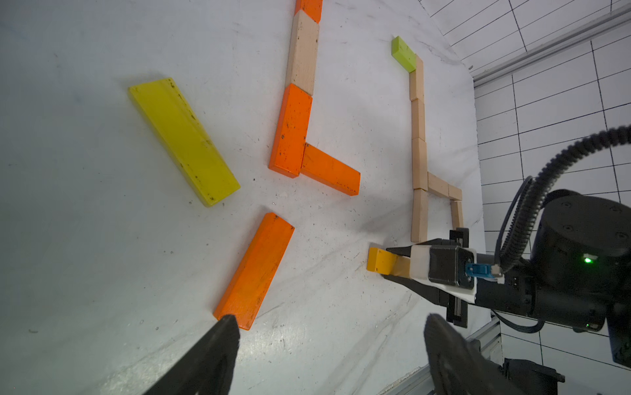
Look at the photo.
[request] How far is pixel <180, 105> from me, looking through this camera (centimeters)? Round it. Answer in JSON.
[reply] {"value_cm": 17}
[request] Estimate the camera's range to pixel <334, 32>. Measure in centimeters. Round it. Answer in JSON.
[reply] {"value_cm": 30}
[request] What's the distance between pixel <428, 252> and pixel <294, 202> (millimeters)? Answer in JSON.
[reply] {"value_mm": 137}
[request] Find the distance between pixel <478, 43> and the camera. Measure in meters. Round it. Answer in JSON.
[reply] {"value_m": 0.63}
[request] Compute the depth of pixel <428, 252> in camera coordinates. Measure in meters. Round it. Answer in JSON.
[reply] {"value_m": 0.20}
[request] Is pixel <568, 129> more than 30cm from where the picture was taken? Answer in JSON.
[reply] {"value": true}
